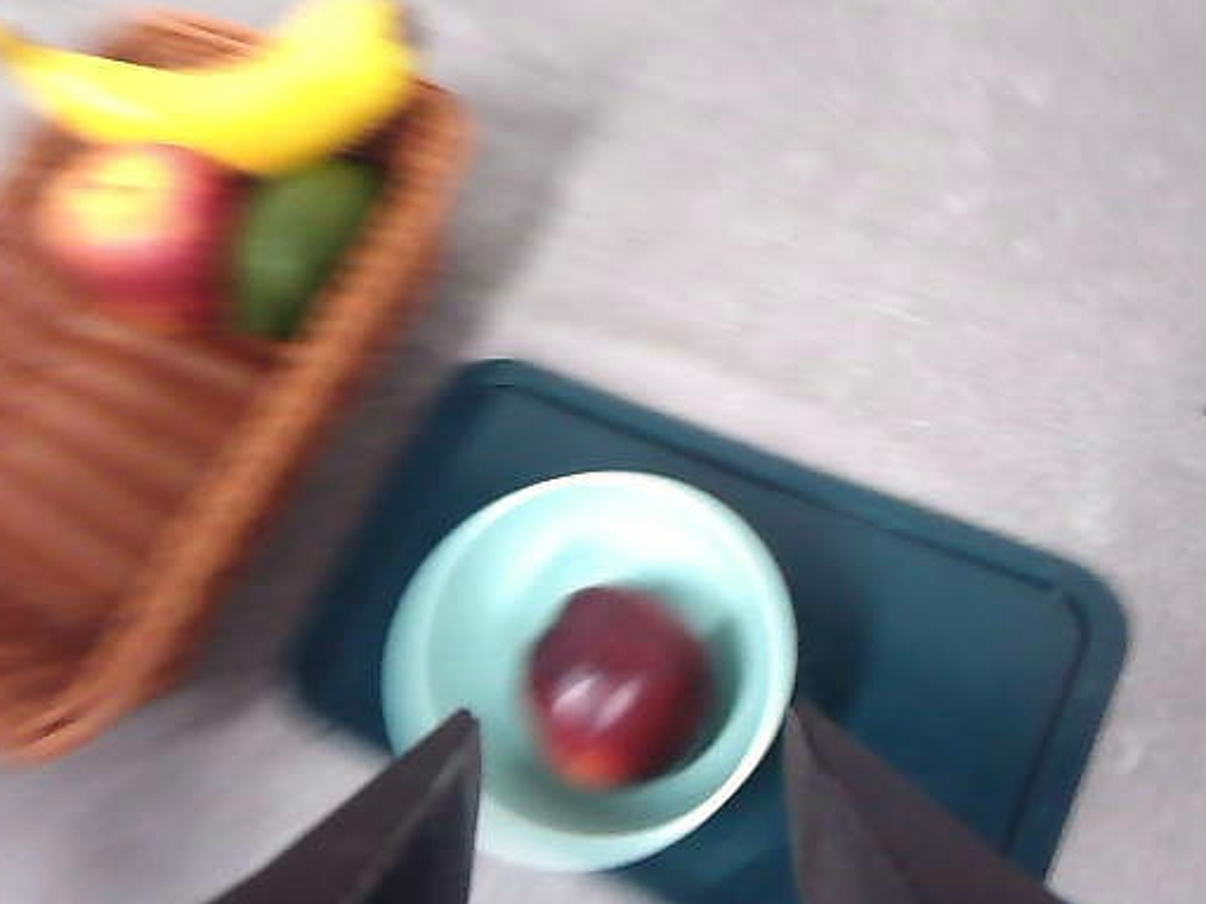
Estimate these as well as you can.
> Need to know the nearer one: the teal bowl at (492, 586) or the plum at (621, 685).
The plum
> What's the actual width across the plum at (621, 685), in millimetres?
57 millimetres
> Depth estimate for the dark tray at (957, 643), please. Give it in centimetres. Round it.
36 centimetres
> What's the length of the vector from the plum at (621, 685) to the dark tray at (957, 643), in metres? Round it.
0.12 metres
